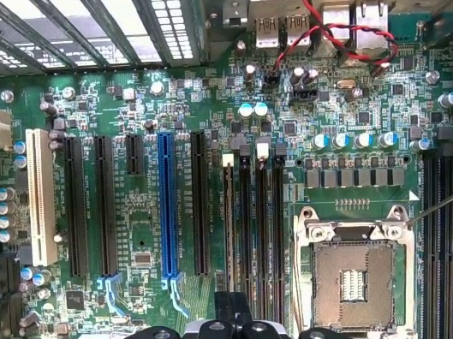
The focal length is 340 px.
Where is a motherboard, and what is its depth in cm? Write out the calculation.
Position in the image: (159, 189)
Opposite edges: (4, 200), (423, 188)
Size in the image = √((423 - 4)² + (200 - 188)²) = 419 px
Actual size ≈ 27.0 cm
Depth = focal length × actual size / size in the image = 340 × 27.0 / 419 = 21.9 cm
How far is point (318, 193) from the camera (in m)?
0.213
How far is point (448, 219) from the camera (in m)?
0.205
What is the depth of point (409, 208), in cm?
21.0
